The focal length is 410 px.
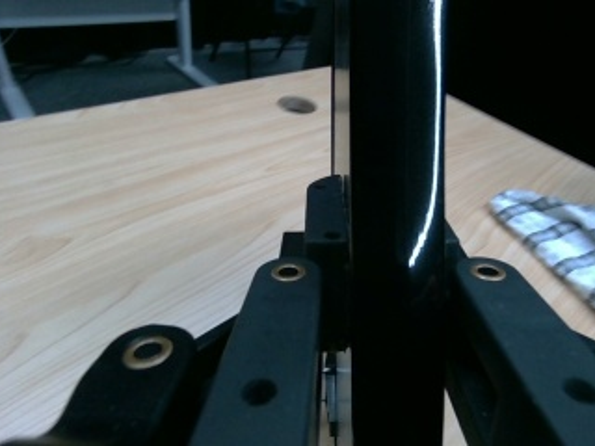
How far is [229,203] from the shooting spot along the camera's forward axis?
13.61 inches

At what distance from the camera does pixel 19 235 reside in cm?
29.2

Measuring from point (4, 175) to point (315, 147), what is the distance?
270 millimetres

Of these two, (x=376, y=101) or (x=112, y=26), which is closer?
(x=376, y=101)

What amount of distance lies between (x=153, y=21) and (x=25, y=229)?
6.341 feet

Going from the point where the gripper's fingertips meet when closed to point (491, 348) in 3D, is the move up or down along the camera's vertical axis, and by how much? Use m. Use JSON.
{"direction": "down", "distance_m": 0.024}

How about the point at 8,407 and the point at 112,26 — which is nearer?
the point at 8,407

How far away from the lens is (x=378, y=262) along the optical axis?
0.221 feet

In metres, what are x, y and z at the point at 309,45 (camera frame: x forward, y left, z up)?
(1.598, -0.050, 0.703)

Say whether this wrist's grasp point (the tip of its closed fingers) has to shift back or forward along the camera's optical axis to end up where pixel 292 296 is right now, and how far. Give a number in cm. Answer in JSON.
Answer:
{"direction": "back", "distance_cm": 3.6}

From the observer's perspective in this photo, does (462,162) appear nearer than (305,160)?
No

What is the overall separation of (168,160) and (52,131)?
0.112m

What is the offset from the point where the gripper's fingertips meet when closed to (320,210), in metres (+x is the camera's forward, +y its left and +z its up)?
(-0.008, 0.009, -0.002)

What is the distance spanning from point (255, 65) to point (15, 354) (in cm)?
211.8

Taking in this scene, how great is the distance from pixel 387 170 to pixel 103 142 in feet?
1.256

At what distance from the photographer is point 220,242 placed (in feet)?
1.014

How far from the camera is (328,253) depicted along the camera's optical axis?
8.4cm

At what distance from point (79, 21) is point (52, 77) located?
30.1 cm

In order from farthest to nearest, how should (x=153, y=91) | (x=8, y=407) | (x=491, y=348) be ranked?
1. (x=153, y=91)
2. (x=8, y=407)
3. (x=491, y=348)

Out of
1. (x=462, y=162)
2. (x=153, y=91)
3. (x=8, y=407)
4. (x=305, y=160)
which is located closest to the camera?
(x=8, y=407)

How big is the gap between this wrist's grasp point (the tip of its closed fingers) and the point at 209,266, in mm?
201

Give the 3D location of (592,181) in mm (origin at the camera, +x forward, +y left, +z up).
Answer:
(462, -362, 52)

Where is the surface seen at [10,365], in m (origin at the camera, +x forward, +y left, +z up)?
(0.223, 0.149, -0.074)

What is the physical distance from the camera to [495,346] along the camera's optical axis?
0.190ft

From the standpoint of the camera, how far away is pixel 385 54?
0.212 feet

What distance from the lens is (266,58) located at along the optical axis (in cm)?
226.3

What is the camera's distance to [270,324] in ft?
0.211
